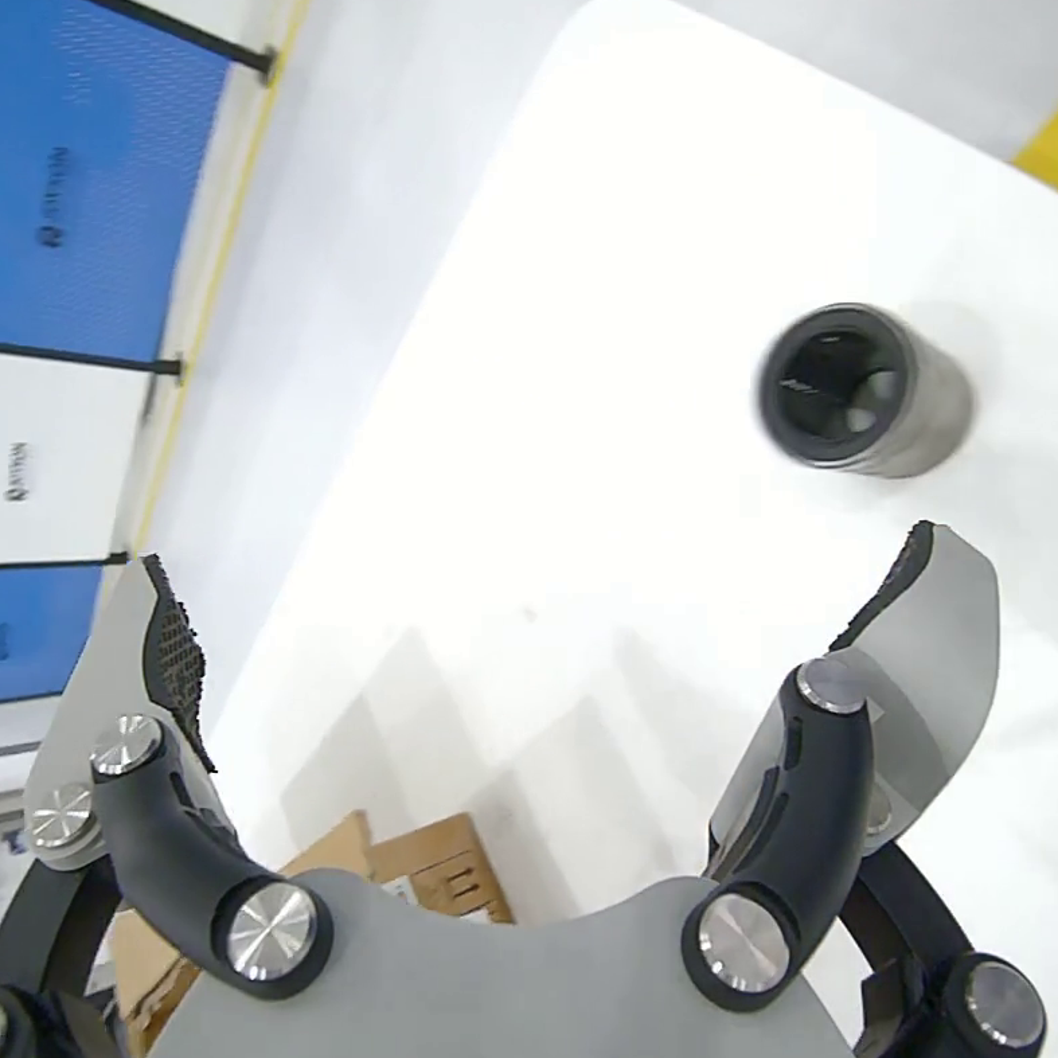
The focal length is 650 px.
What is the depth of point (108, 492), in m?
3.334
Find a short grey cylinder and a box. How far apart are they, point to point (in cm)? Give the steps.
Short grey cylinder: pixel (857, 391), depth ≈ 25.5 cm
Box: pixel (438, 865), depth ≈ 38.3 cm
Offset in the image plane ≈ 32.3 cm
Depth offset = 38.3 − 25.5 = 12.8 cm
Total distance = √(offset in the image plane² + depth offset²) = √(32.3² + 12.8²) = 34.7 cm
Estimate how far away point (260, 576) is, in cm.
247.1
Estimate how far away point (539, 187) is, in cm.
38.7
